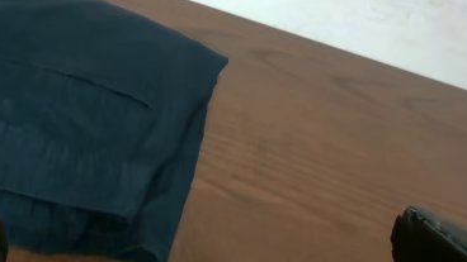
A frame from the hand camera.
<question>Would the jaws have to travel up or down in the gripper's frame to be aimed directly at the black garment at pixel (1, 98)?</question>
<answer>down</answer>
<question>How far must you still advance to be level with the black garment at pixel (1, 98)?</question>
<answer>around 16.9 centimetres</answer>
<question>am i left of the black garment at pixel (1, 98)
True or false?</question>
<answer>false</answer>
